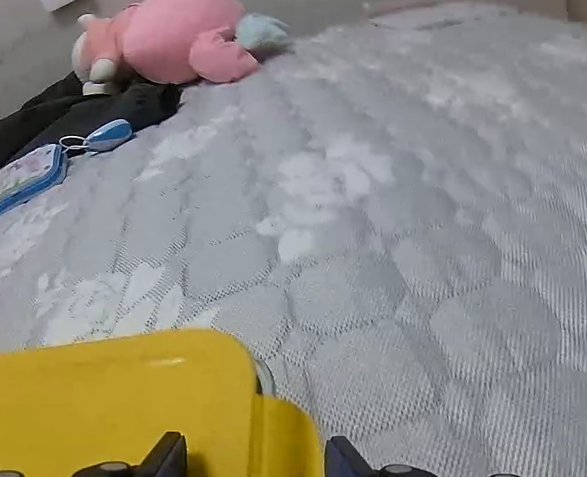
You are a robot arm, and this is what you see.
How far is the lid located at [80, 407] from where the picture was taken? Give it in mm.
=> Estimated at 170 millimetres.
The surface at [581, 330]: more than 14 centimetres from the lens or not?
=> yes
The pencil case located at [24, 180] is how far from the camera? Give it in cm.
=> Somewhere near 67.4 centimetres.
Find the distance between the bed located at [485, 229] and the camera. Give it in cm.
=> 31.6 centimetres, roughly.
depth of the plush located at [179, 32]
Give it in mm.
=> Roughly 901 millimetres.
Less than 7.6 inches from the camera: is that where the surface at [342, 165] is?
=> no
